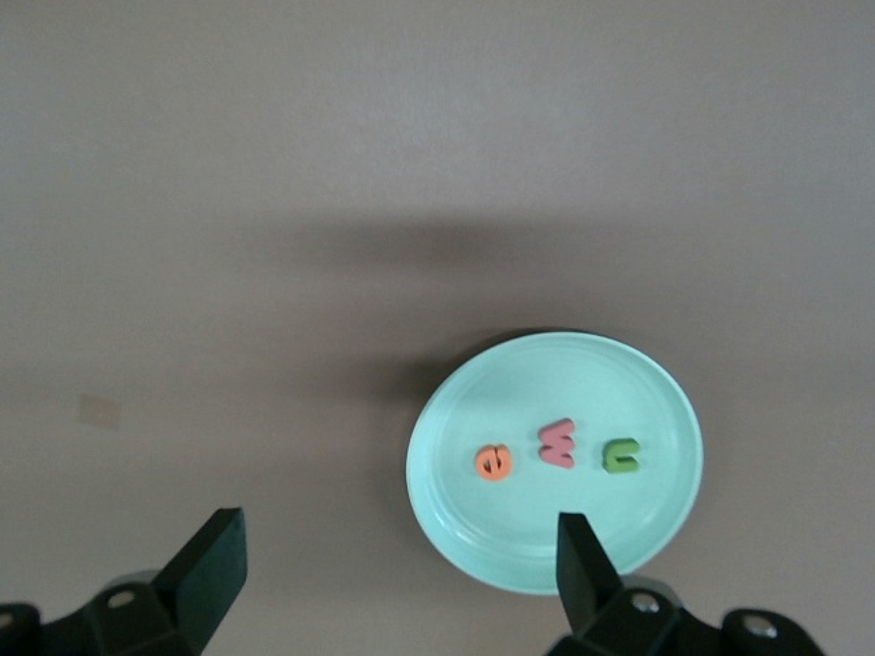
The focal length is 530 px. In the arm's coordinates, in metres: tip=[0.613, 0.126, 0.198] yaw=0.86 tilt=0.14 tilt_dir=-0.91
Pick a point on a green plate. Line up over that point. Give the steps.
Green plate: at (470, 533)
Going straight down, the gripper lands at: (429, 344)
Offset right in the image ≈ 0.028 m
Offset up in the image ≈ -0.141 m
Image right, in the arm's axes = (cos(yaw), sin(yaw)) = (cos(0.86), sin(0.86)) = (0.652, 0.758)
Image up, in the arm's axes = (-sin(yaw), cos(yaw)) = (-0.758, 0.652)
Move = offset right · image right + offset up · image up = 0.028 · (0.652, 0.758) + (-0.141) · (-0.758, 0.652) = (0.125, -0.071) m
New position = tip + move = (0.613, 0.126) + (0.125, -0.071) = (0.738, 0.055) m
Length of the move = √(0.125² + (-0.071)²) = 0.144 m
Lined up before the move (within 0.02 m)? 0.144 ≥ 0.02, so no
